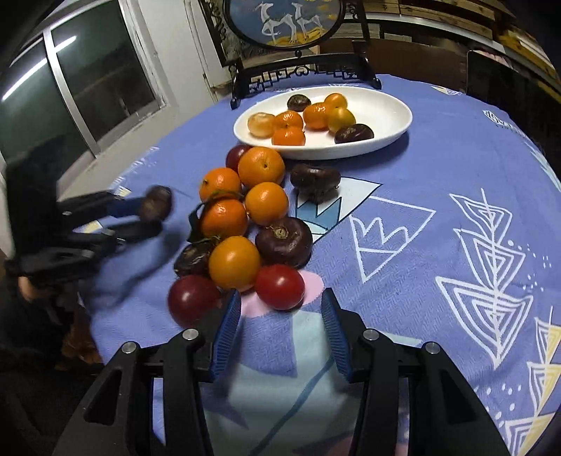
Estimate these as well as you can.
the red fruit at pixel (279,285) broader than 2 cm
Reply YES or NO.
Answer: YES
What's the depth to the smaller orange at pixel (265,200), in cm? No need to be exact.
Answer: About 17 cm
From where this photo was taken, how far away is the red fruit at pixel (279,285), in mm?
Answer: About 124 mm
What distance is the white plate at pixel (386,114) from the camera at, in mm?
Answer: About 264 mm
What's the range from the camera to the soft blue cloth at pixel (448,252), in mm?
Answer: About 133 mm
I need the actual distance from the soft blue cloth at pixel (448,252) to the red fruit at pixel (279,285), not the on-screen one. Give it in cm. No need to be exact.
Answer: About 13 cm
